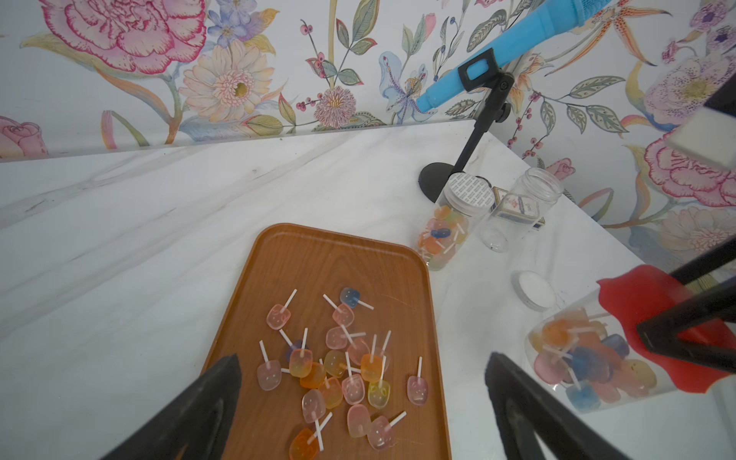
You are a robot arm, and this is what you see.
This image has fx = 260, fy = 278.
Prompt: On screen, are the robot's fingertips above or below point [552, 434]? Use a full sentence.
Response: In the photo, the robot's fingertips are above point [552, 434].

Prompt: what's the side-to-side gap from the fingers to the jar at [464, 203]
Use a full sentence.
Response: With respect to the gripper tips, the lateral displacement of the jar at [464, 203] is 4.1 inches right.

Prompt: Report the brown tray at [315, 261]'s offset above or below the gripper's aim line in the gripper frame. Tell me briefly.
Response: You'd move 3.7 inches down.

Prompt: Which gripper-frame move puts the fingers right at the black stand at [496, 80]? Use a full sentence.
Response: For the jaws to reach the black stand at [496, 80], they need to travel 7.3 inches right, 3.7 inches up and 13.5 inches forward.

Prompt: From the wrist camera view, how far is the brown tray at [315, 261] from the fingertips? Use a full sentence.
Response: Distance from the claw tips to the brown tray is estimated at 9.2 inches.

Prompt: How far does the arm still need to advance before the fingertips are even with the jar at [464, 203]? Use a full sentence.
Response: The remaining forward travel before the fingers are even with the jar at [464, 203] is 7.5 inches.

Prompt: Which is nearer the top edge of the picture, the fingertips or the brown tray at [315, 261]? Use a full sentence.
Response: The brown tray at [315, 261] is closer to the top edge than the fingertips.

